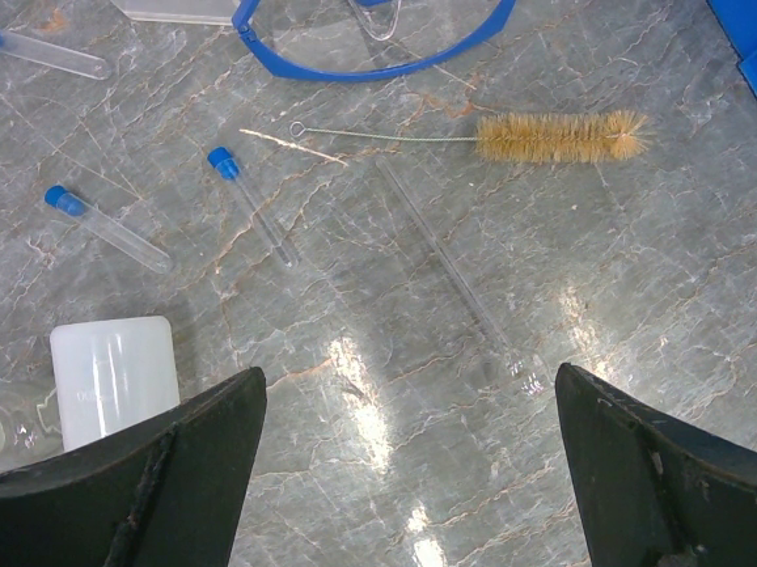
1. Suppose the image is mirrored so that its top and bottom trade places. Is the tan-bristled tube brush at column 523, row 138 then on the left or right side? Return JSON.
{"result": "right"}
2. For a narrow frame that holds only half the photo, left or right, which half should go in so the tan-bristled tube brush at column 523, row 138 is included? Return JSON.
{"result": "right"}
